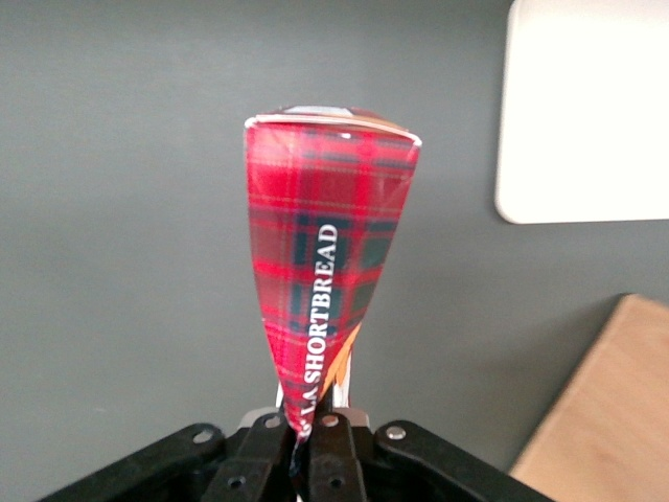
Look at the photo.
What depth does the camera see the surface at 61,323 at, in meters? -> ~0.532 meters
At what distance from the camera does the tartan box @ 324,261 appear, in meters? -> ~0.103 meters
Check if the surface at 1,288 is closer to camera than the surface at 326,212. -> no
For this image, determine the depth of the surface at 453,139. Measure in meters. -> ~0.482 meters
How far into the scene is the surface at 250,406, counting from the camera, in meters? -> ~0.578 meters
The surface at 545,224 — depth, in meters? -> ~0.515 meters
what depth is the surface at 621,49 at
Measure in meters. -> ~0.459 meters
